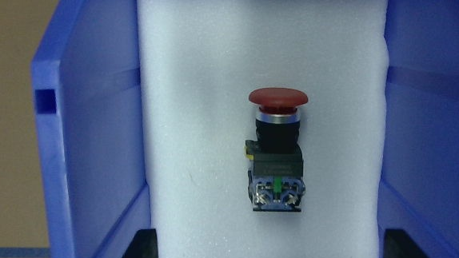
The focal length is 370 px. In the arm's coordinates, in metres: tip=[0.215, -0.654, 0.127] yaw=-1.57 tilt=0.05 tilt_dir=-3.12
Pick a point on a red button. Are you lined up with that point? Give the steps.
Red button: pixel (277, 151)
Where the gripper would land: (264, 172)
Error right in the picture ~ 0.009 m
Error up in the picture ~ 0.013 m
Picture right, in the arm's axes = (cos(yaw), sin(yaw)) = (cos(-1.57), sin(-1.57)) = (0.001, -1.000)
Picture up, in the arm's axes = (-sin(yaw), cos(yaw)) = (1.000, 0.001)
Move = error right * picture right + error up * picture up = 0.009 * (0.001, -1.000) + 0.013 * (1.000, 0.001) = (0.013, -0.009) m
Goal = tip + move = (0.215, -0.654) + (0.013, -0.009) = (0.228, -0.663) m
Length of the move = sqrt(0.013**2 + (-0.009)**2) = 0.016 m
Lined up (within 0.02 m)? 0.016 < 0.02, so yes
